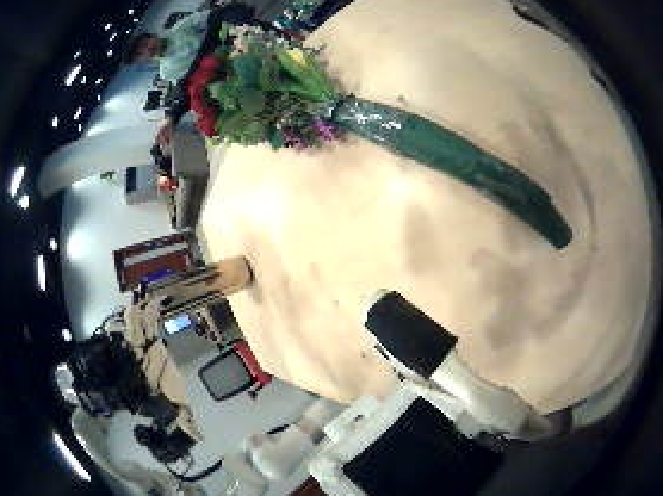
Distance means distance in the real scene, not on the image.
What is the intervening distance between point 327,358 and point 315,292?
0.544 ft

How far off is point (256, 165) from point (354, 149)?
25.2 cm

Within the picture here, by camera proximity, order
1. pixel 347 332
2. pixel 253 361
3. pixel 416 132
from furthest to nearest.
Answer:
pixel 253 361 > pixel 347 332 > pixel 416 132

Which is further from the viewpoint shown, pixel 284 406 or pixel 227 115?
pixel 284 406

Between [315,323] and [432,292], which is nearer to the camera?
[432,292]

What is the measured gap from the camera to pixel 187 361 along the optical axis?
1.56 meters

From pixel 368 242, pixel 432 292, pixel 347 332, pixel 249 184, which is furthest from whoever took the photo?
pixel 249 184

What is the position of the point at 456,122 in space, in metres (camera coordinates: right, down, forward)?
(0.133, -0.136, 0.144)

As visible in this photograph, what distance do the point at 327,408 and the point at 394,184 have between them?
0.58 meters

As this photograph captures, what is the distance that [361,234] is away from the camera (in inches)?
9.82

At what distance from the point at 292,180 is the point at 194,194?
10.015ft

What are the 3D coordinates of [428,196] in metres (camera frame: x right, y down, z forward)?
(0.108, -0.059, 0.185)

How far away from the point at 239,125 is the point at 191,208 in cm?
340.0

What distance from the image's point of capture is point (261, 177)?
369 mm

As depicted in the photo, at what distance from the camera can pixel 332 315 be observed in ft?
1.05

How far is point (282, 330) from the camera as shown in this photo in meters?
0.46

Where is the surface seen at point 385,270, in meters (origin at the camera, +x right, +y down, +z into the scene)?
(0.072, 0.030, 0.237)

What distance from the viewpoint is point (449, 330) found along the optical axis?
0.19 metres

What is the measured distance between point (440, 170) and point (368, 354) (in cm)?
29.6

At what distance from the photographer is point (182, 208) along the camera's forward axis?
2.42m

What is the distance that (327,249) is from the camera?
29.3 cm

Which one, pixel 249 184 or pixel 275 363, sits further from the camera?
pixel 275 363

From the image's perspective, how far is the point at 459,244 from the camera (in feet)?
0.57
